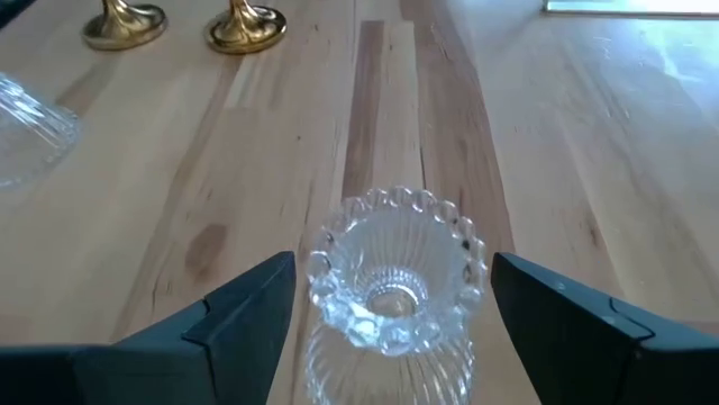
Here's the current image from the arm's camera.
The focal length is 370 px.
(1) How should the jaws travel relative to themselves to get to the gold candle stick holder at (128, 26)? Answer in a sentence.
Solution: I can touch the gold candle stick holder at (128, 26) with my fingertips by moving 208 mm left, 88 mm up and 233 mm forward.
